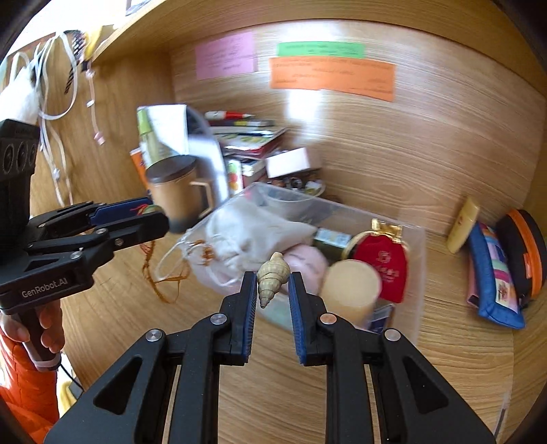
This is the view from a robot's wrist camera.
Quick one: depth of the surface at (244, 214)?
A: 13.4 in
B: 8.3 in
B
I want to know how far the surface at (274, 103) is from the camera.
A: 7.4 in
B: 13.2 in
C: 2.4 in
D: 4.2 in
B
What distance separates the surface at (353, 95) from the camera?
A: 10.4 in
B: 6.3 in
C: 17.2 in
A
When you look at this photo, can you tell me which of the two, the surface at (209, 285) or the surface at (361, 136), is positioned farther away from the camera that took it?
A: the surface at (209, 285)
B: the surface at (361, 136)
B
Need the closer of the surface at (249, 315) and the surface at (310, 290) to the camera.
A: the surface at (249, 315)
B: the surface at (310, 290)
A
